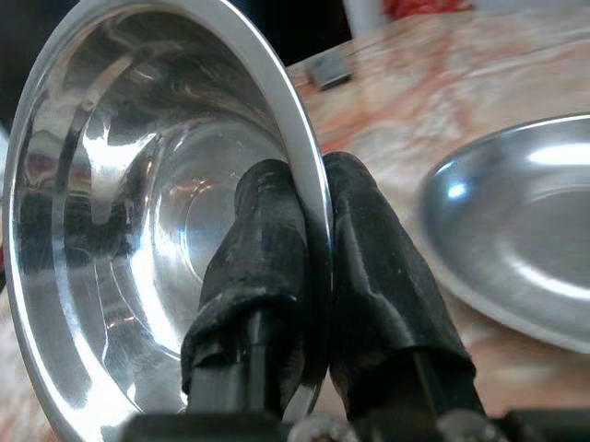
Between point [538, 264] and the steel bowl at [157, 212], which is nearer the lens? Pretty sure it's the steel bowl at [157, 212].
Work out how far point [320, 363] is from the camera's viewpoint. Approximately 71 millimeters.
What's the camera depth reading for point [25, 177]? 142 millimeters.
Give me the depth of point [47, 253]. Around 150 millimeters.
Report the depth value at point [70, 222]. About 153 millimeters from the camera.
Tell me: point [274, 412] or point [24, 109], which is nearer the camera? Should be point [274, 412].
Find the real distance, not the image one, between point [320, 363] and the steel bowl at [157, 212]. Around 104 millimeters, point to point.
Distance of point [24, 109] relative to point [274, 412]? I get 134 millimeters.
